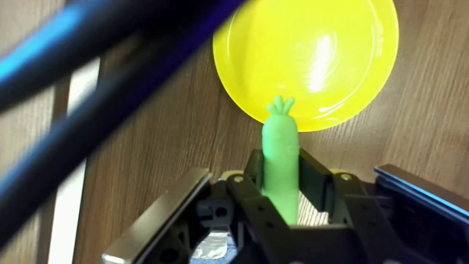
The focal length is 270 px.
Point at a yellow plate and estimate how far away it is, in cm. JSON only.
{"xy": [315, 69], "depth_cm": 29.2}
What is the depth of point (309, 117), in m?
0.295
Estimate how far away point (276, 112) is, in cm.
15.5
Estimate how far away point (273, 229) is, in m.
0.086
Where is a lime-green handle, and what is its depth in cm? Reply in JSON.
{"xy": [281, 146], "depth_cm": 14.7}
